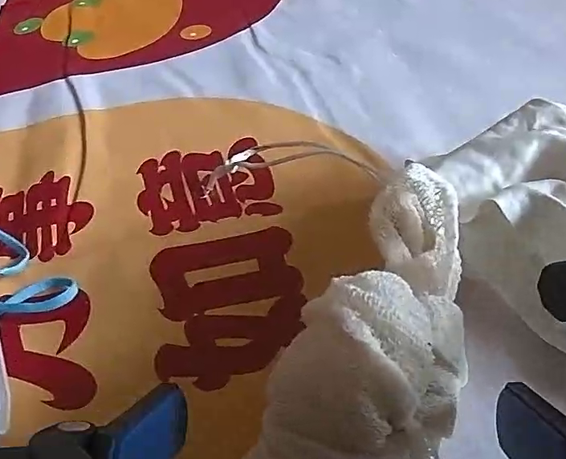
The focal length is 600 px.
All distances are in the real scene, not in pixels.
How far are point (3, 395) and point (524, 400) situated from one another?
148 mm

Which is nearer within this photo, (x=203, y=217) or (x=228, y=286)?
(x=228, y=286)

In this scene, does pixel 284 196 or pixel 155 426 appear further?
pixel 284 196

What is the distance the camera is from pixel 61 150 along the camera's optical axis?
0.889 ft

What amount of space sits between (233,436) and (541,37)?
312 mm

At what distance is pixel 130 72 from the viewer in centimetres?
31.9

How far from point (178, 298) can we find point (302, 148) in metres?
0.095

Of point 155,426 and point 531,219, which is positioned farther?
point 531,219

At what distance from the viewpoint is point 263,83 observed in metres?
0.304

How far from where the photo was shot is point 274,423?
0.478ft

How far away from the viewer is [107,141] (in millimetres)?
274

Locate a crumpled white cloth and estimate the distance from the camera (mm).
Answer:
[557,196], 189 mm

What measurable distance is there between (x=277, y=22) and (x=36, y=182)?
0.590 ft

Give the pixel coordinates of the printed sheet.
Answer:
(429, 35)

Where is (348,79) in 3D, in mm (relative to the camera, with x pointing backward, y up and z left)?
(-305, 78, -33)

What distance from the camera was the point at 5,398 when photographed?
0.167 meters

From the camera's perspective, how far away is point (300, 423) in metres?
0.142

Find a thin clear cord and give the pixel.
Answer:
[260, 160]

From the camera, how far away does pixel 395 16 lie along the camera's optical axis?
0.361 m

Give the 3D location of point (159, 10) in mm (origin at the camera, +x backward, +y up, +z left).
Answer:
(-374, 144, 84)
